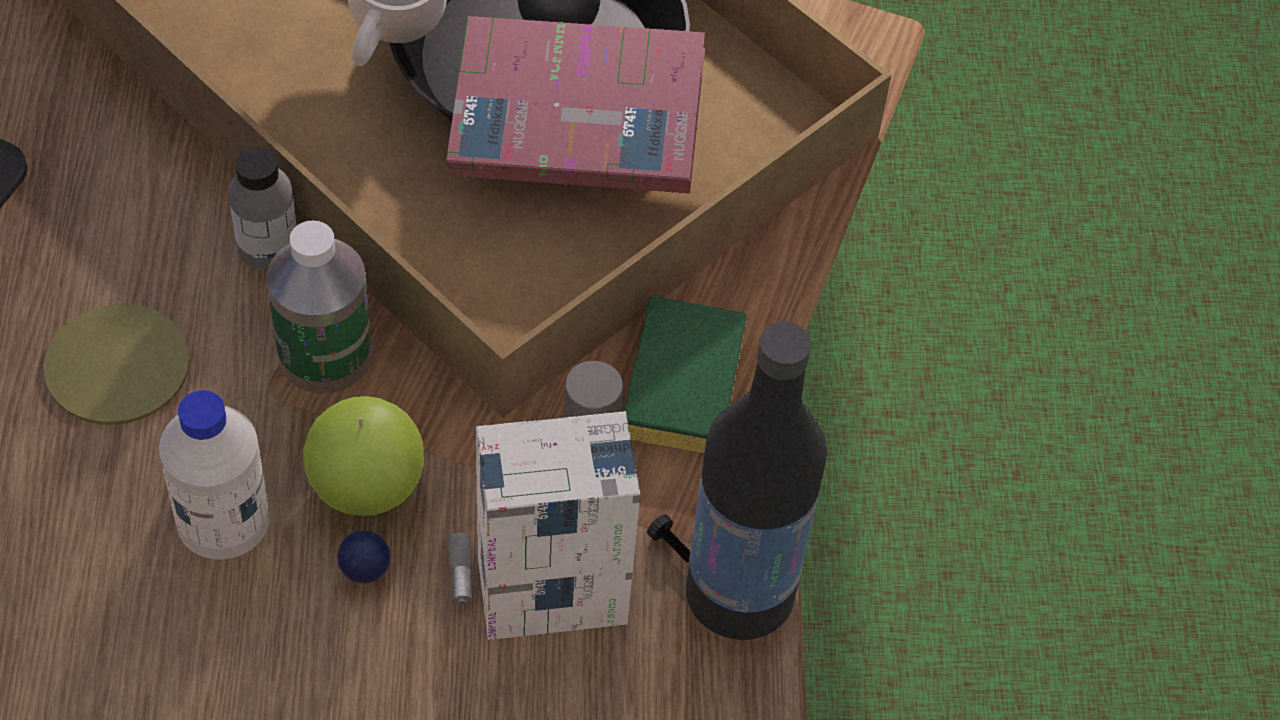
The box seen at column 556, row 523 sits 1.42 m from the camera.
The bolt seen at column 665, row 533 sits 1.57 m from the camera.
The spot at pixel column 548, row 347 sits 1.61 m from the camera.
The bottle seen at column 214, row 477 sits 1.48 m from the camera.
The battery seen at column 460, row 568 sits 1.55 m from the camera.
